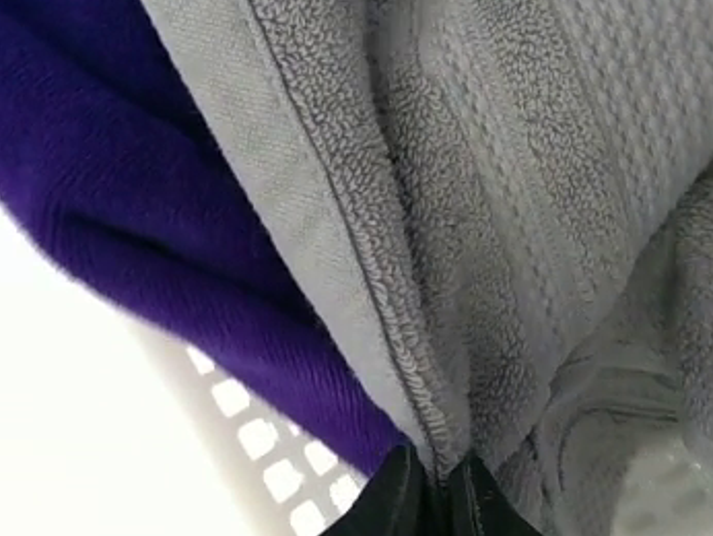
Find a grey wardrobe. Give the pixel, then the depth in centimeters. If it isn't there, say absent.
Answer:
absent
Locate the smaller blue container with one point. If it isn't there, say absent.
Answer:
absent
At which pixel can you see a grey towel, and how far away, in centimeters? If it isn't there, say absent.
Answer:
[635, 130], 14.4 centimeters
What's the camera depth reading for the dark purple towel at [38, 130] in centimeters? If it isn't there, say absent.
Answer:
15.6
